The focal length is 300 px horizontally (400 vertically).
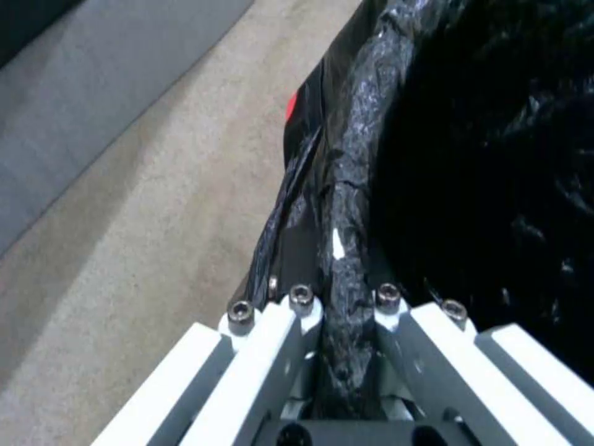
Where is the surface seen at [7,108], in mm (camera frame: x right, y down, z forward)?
(-368, -109, 380)

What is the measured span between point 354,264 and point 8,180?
0.525 metres

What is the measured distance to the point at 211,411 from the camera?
0.205 feet

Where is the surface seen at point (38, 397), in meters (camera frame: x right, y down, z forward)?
(-0.320, 0.161, 0.368)

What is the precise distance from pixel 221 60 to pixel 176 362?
66.0 centimetres

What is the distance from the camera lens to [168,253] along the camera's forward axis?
1.493ft

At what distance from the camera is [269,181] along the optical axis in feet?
1.695

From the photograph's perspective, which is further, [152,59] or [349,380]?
[152,59]

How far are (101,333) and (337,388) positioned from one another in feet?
1.392

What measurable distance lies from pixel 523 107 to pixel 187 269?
0.412 meters

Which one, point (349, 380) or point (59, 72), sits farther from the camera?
point (59, 72)

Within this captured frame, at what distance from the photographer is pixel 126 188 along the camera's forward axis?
0.504 meters

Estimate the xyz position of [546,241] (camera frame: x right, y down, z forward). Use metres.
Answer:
(0.155, 0.009, 0.186)

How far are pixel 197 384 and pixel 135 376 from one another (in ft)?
1.236

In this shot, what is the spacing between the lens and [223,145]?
54.8cm

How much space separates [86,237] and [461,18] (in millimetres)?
526

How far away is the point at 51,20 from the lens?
384mm

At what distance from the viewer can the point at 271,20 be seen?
719mm

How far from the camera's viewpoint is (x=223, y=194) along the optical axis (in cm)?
50.3

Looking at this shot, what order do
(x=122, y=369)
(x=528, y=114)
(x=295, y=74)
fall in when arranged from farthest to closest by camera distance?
1. (x=295, y=74)
2. (x=122, y=369)
3. (x=528, y=114)

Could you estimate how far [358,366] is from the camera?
0.089 meters

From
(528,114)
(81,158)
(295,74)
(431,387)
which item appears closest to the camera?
(431,387)

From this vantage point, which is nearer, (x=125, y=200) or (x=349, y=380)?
(x=349, y=380)
